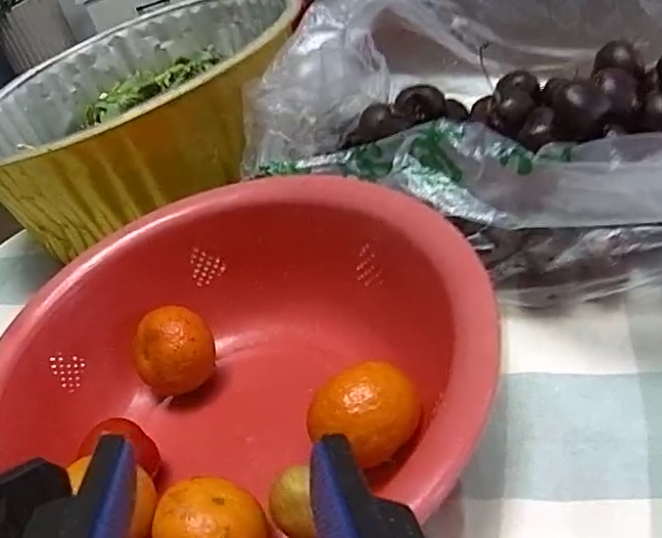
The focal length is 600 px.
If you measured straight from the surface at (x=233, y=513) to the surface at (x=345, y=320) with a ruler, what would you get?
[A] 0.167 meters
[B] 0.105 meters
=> [B]
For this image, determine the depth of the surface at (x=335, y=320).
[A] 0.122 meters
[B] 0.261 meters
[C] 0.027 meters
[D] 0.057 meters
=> [B]
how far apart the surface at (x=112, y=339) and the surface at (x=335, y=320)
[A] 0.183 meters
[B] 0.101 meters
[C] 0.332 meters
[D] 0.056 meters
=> [B]
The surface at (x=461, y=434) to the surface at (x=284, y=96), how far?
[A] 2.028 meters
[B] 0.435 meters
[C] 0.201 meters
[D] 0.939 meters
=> [C]
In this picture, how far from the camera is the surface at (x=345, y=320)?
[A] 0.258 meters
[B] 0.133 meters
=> [A]
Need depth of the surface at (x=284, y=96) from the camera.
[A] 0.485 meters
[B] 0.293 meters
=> [B]
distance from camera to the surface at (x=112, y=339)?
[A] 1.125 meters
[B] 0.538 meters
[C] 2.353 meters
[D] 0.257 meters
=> [D]
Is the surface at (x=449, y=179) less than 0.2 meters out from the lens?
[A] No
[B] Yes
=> [A]
